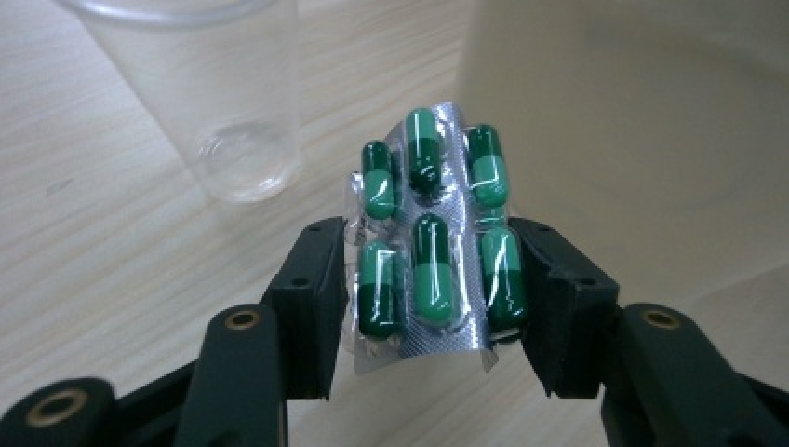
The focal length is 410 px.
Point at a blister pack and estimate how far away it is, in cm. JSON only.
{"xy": [436, 287], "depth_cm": 7.8}
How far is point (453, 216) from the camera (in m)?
0.09
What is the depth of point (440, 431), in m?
0.14
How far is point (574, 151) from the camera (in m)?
0.15
